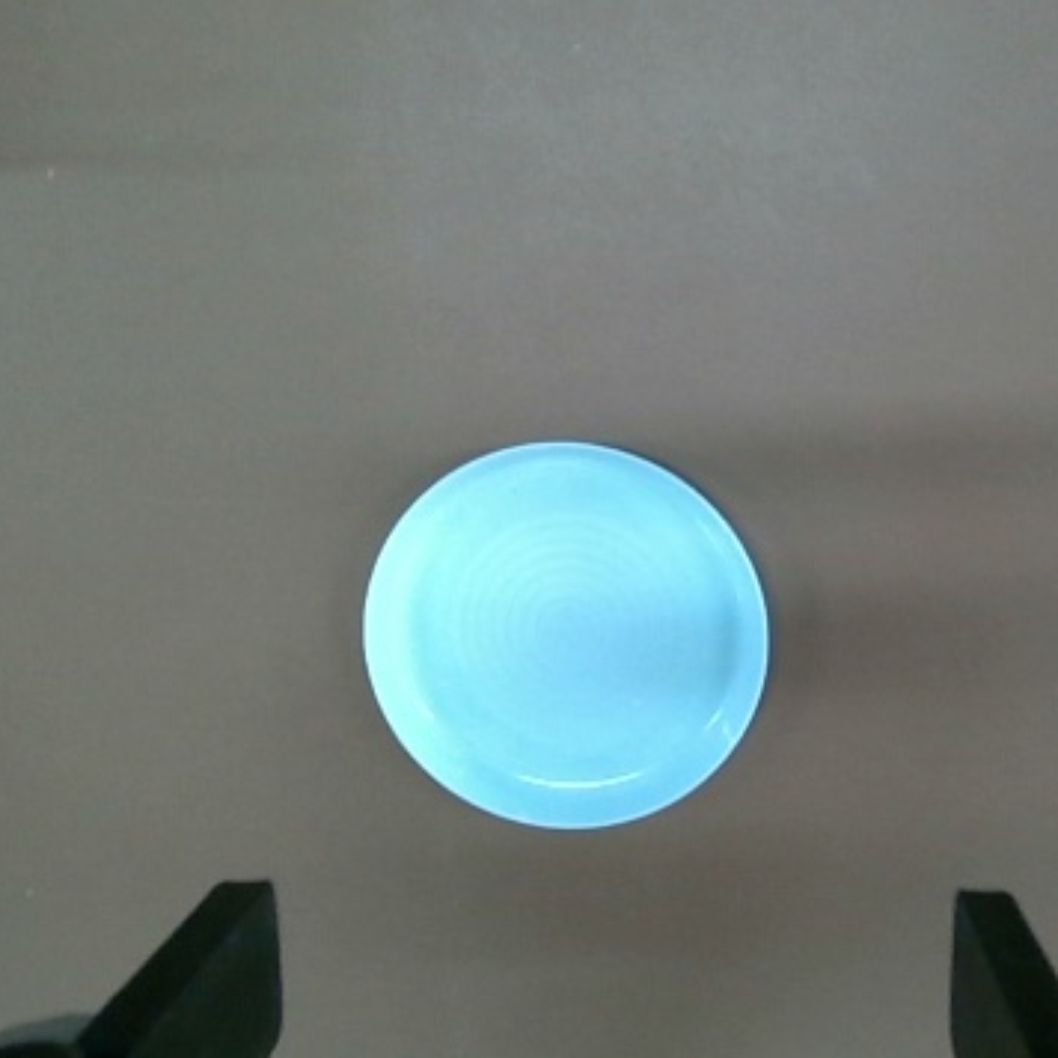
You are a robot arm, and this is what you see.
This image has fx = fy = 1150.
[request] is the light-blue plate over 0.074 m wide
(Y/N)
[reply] Y.
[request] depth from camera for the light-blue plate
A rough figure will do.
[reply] 0.53 m.
